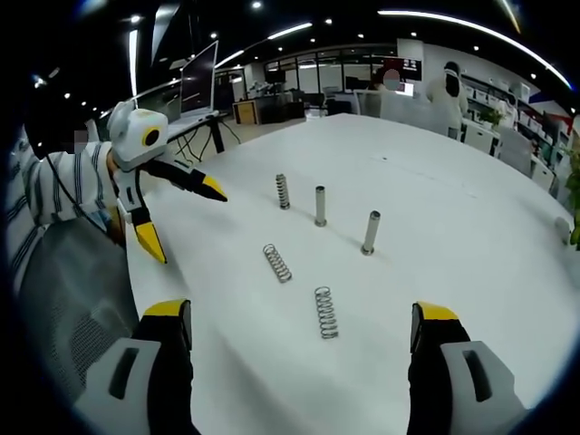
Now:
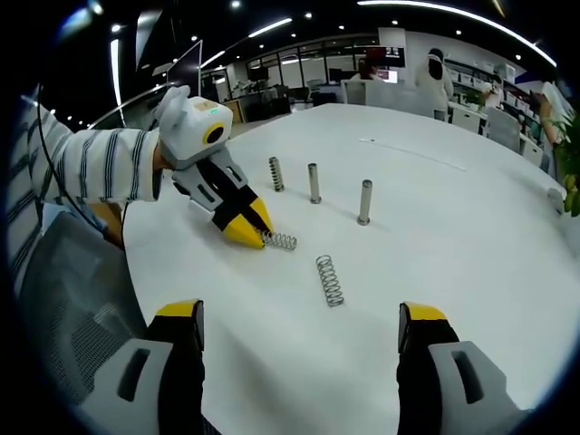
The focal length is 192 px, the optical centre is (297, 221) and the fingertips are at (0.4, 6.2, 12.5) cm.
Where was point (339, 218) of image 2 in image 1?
[342, 246]
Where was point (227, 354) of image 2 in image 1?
[221, 361]
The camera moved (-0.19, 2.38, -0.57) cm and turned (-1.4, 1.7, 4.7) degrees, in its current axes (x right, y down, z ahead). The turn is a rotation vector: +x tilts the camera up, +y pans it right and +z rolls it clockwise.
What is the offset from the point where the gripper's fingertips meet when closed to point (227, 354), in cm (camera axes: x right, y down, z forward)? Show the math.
In image 1: (221, 361)
Lens distortion: too large to triangulate
Estimated depth ≈ 13.3 cm
Right of the camera ≈ -6.2 cm
Down from the camera ≈ 11.9 cm
Offset = (right, down, depth) - fingertips = (-6.2, 11.9, 13.3) - (0.4, 6.2, 12.5) = (-6.6, 5.7, 0.8) cm
If I closed now, would that point be between the fingertips? no
